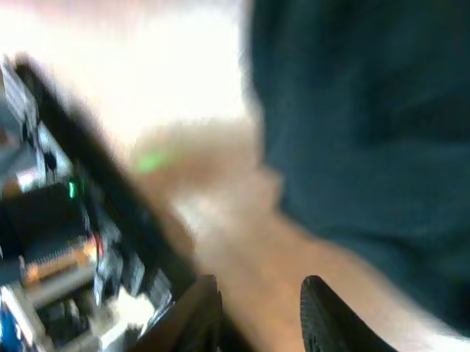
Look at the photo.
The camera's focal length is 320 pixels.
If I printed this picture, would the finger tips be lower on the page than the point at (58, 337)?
No.
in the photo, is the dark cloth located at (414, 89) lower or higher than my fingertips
In the photo, the dark cloth located at (414, 89) appears higher than the fingertips.
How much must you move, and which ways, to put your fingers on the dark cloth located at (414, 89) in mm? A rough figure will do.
The move is 54mm right, 53mm up and 41mm forward.
